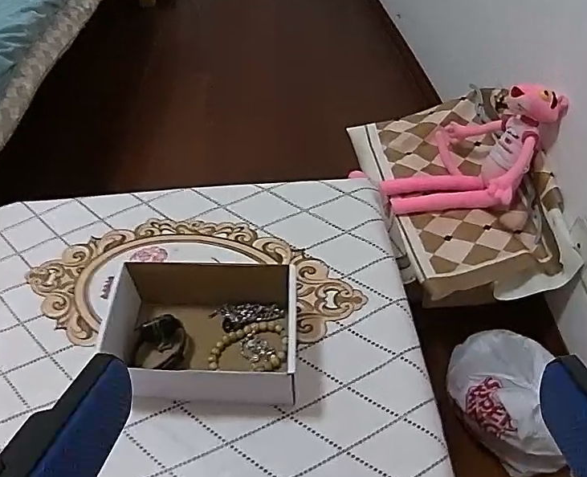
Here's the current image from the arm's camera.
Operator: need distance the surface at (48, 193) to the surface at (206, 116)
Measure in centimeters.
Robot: 55.9 centimeters.
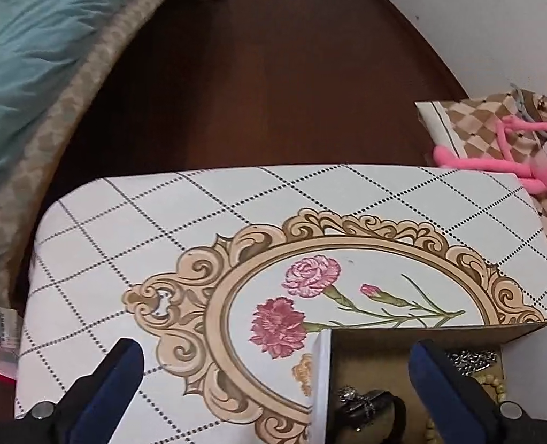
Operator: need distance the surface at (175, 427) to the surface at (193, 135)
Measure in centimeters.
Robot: 92.4 centimeters.
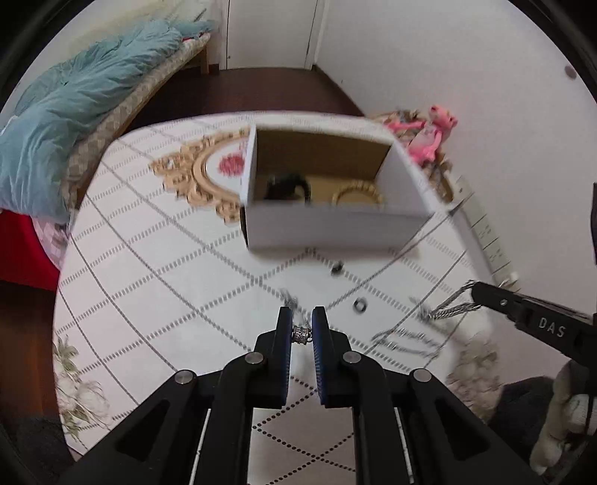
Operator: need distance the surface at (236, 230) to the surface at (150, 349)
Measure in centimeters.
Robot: 15.3 centimeters.
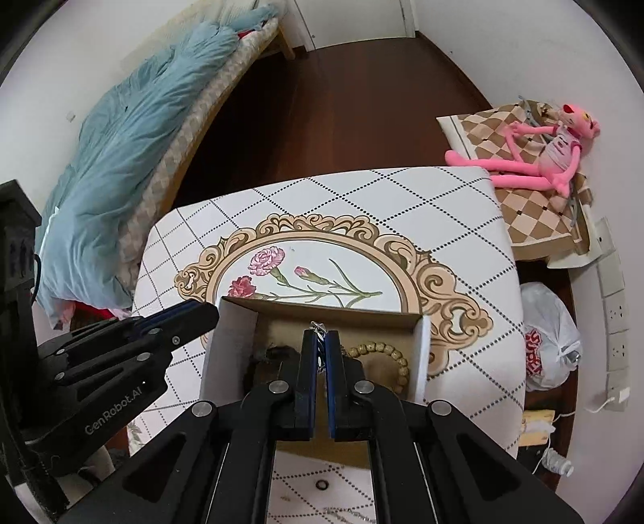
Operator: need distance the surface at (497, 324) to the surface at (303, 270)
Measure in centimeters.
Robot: 21.9 centimeters.
